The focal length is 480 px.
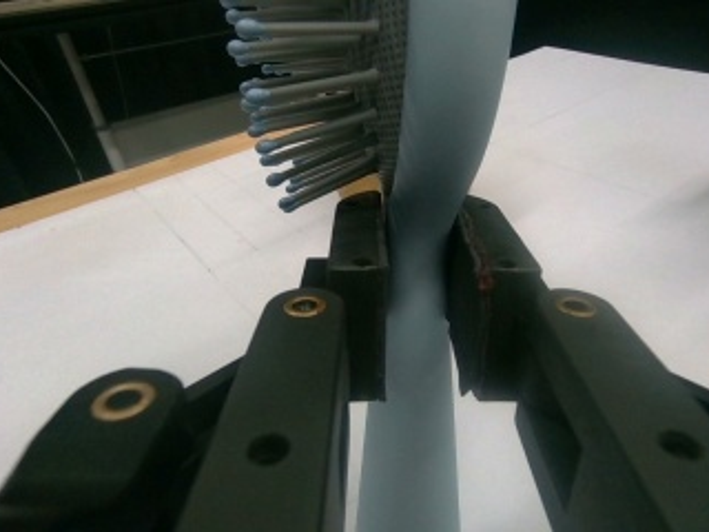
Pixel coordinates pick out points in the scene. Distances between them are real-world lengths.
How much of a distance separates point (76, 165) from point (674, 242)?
165.0 cm

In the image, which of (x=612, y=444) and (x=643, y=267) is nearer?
(x=612, y=444)

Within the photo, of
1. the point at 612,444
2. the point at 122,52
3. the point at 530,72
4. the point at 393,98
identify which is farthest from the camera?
the point at 122,52

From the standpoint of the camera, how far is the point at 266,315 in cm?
7.9

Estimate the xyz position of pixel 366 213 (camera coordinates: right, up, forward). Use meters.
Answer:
(0.003, 0.012, 0.107)

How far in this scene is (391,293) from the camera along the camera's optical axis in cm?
10.2

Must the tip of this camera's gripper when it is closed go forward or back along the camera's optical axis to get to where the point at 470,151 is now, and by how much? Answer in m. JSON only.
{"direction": "back", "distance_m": 0.022}

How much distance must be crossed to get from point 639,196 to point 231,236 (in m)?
0.262

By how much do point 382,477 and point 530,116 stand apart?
0.390 m

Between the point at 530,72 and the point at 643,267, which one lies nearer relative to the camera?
the point at 643,267

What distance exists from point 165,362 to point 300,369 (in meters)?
0.180

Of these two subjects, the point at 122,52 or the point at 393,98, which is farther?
the point at 122,52

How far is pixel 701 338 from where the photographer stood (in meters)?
0.196

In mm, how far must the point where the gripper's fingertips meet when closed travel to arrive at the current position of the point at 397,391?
32

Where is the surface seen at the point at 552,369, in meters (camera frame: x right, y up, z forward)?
(0.030, -0.015, 0.070)

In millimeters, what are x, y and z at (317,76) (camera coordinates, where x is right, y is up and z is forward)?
(-9, 45, 115)

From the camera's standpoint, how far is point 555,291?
8.1 cm

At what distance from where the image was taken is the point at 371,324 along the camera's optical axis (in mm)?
85

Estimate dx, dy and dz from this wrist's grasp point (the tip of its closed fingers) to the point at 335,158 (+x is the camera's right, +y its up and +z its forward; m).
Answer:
(-0.017, 0.022, 0.011)

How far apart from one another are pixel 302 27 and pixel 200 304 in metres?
0.182

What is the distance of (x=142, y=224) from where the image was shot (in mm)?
337

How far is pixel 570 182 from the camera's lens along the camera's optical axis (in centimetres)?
31.9

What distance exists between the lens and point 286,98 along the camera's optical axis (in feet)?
0.362

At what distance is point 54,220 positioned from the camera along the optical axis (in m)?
0.356

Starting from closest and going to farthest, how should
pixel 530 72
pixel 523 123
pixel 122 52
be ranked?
1. pixel 523 123
2. pixel 530 72
3. pixel 122 52

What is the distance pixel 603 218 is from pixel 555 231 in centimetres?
3.4

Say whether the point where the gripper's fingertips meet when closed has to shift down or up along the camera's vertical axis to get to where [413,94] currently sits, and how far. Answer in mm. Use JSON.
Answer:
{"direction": "up", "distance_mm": 25}
